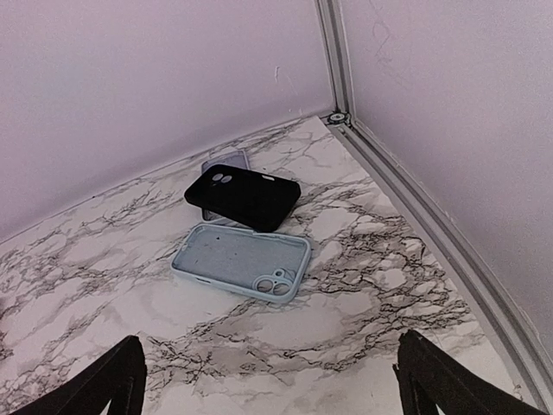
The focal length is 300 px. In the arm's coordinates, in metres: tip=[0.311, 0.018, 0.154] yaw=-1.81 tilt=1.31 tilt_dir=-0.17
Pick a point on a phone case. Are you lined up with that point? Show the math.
Phone case: at (237, 259)
Where the gripper would land if it went straight down: (320, 412)
Error right in the image ≈ -0.074 m
Error up in the image ≈ 0.165 m
Image right, in the arm's axes = (cos(yaw), sin(yaw)) = (cos(-1.81), sin(-1.81)) = (-0.237, -0.972)
Image up, in the arm's axes = (-sin(yaw), cos(yaw)) = (0.972, -0.237)
Move = error right × image right + error up × image up = -0.074 × (-0.237, -0.972) + 0.165 × (0.972, -0.237) = (0.178, 0.033) m
Goal = tip + move = (0.311, 0.018) + (0.178, 0.033) = (0.489, 0.051) m
Length of the move = √(0.178² + 0.033²) = 0.181 m
Lined up (within 0.02 m)? 0.181 ≥ 0.02, so no
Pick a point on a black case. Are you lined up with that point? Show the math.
Black case: at (256, 199)
Where the gripper would land if it went straight down: (320, 412)
Error right in the image ≈ -0.050 m
Error up in the image ≈ 0.238 m
Image right, in the arm's axes = (cos(yaw), sin(yaw)) = (cos(-1.81), sin(-1.81)) = (-0.237, -0.972)
Image up, in the arm's axes = (-sin(yaw), cos(yaw)) = (0.972, -0.237)
Move = error right × image right + error up × image up = -0.050 × (-0.237, -0.972) + 0.238 × (0.972, -0.237) = (0.243, -0.008) m
Goal = tip + move = (0.311, 0.018) + (0.243, -0.008) = (0.554, 0.010) m
Length of the move = √(0.243² + (-0.008)²) = 0.243 m
Lined up (within 0.02 m)? 0.243 ≥ 0.02, so no
